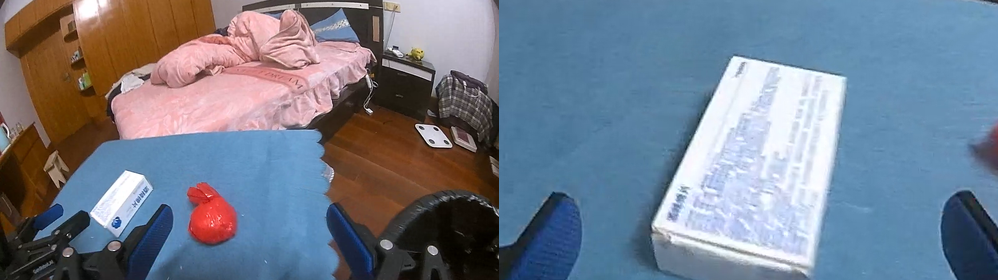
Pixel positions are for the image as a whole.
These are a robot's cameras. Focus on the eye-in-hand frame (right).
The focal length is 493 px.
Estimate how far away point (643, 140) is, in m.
0.230
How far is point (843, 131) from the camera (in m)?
0.245
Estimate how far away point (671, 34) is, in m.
0.300
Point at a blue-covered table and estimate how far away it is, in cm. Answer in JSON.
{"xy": [568, 66], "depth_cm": 26.8}
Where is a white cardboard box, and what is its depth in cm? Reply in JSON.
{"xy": [755, 177], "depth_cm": 17.7}
